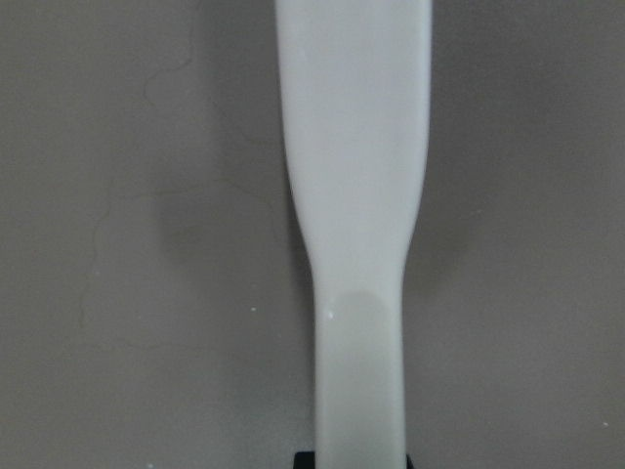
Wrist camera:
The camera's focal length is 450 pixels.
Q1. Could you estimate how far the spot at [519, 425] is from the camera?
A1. 21.3 centimetres

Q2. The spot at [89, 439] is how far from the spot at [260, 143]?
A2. 16.7 centimetres

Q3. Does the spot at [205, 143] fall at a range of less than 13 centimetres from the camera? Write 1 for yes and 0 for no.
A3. 0

